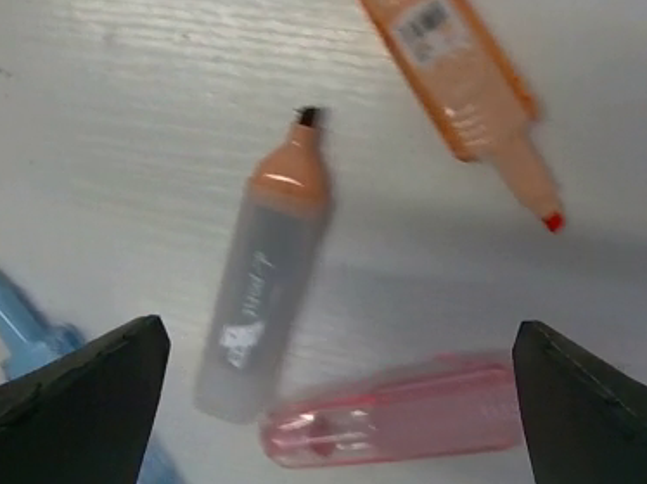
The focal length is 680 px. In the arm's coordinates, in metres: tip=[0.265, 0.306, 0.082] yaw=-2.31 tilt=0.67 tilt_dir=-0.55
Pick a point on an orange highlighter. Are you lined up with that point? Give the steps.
Orange highlighter: at (473, 92)
Where the gripper would land if it went straight down: (377, 268)
Gap right in the image ≈ 0.028 m
Gap up in the image ≈ 0.053 m
Image right, in the arm's axes = (cos(yaw), sin(yaw)) = (cos(-2.31), sin(-2.31)) = (-0.674, -0.739)
Image up, in the arm's axes = (-sin(yaw), cos(yaw)) = (0.739, -0.674)
Move = gap right * image right + gap up * image up = 0.028 * (-0.674, -0.739) + 0.053 * (0.739, -0.674) = (0.020, -0.056) m
Target = tip + move = (0.265, 0.306) + (0.020, -0.056) = (0.285, 0.250) m
Distance to move = sqrt(0.020^2 + (-0.056)^2) = 0.059 m
Lined up (within 0.02 m)? 0.059 >= 0.02, so no
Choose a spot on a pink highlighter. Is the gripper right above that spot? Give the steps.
Pink highlighter: at (448, 403)
Where the gripper would land if it went straight down: (377, 268)
Gap right in the image ≈ 0.024 m
Gap up in the image ≈ -0.041 m
Image right, in the arm's axes = (cos(yaw), sin(yaw)) = (cos(-2.31), sin(-2.31)) = (-0.674, -0.739)
Image up, in the arm's axes = (-sin(yaw), cos(yaw)) = (0.739, -0.674)
Move = gap right * image right + gap up * image up = 0.024 * (-0.674, -0.739) + (-0.041) * (0.739, -0.674) = (-0.046, 0.010) m
Target = tip + move = (0.265, 0.306) + (-0.046, 0.010) = (0.219, 0.316) m
Distance to move = sqrt((-0.046)^2 + 0.010^2) = 0.047 m
Lined up (within 0.02 m)? 0.047 >= 0.02, so no
